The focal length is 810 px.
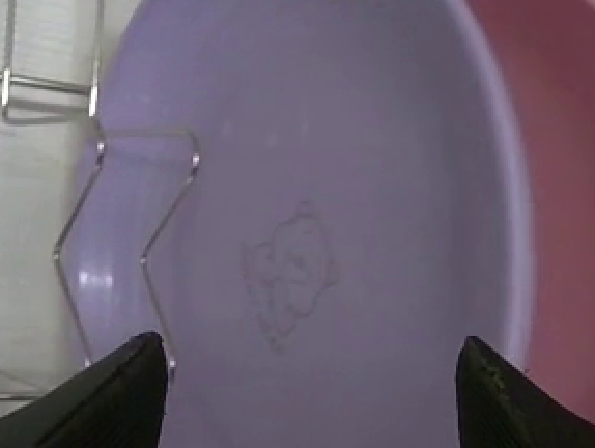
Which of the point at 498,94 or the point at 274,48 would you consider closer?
the point at 498,94

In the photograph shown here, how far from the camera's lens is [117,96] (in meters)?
0.288

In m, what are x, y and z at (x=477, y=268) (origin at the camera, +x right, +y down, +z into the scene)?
(0.038, 0.009, 0.168)

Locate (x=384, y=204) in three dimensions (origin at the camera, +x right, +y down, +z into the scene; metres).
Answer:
(0.023, -0.005, 0.208)

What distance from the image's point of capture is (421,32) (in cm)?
18.5

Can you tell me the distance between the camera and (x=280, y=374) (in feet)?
0.786

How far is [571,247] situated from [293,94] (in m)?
0.089

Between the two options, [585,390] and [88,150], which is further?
[88,150]

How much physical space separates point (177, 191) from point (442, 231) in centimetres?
11.7

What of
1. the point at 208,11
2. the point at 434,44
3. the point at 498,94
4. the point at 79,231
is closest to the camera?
the point at 498,94

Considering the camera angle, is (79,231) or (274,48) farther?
(79,231)

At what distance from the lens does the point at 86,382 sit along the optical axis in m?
0.118

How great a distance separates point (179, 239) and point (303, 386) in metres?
0.074

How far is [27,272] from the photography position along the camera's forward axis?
30.5cm

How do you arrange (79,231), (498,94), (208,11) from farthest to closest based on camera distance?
(79,231) → (208,11) → (498,94)

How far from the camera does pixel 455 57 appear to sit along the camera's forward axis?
17.2cm

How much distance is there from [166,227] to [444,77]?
0.132m

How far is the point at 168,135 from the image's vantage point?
27.1 centimetres

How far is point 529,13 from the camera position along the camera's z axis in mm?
222

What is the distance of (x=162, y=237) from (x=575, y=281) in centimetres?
13.8

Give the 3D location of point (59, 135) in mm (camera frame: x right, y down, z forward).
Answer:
(-88, -32, 308)

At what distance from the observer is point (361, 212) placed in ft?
0.709
